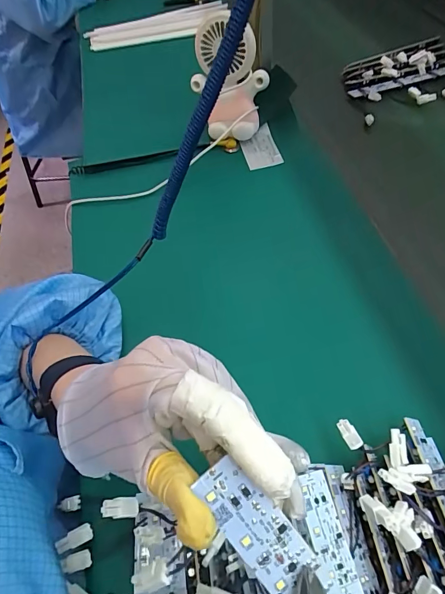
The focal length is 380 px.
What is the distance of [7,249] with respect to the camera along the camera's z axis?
5.904 ft

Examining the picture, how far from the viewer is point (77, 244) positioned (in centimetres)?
64.5

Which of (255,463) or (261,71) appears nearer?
(255,463)

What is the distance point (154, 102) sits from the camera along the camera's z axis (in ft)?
3.880

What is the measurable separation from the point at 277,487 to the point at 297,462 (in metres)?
0.035

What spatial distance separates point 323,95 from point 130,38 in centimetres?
55.8

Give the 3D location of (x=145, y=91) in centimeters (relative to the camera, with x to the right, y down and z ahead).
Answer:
(-22.8, -61.4, 112.4)

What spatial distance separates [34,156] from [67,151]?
14.1 centimetres

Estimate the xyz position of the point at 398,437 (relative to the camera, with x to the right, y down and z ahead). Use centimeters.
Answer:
(12.3, 9.8, 26.4)

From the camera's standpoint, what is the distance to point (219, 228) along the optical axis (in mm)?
668

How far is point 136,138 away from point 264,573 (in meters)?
1.535

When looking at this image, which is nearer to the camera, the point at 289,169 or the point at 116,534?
the point at 116,534

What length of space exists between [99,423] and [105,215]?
1.448 ft

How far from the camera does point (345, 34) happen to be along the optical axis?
1012 millimetres

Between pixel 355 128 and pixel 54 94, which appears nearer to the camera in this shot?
pixel 355 128

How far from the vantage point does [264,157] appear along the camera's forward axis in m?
0.557

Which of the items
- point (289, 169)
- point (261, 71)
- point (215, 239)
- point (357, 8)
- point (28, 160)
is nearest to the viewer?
point (261, 71)

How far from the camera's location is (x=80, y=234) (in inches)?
24.27

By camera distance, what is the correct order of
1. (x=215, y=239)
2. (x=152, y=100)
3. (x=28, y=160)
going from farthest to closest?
(x=28, y=160) → (x=152, y=100) → (x=215, y=239)

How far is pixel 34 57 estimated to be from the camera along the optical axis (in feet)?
3.802

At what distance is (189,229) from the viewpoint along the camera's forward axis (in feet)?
2.196

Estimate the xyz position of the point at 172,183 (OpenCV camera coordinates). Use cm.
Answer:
(-3.3, -7.6, 25.2)

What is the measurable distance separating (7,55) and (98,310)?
4.068 ft
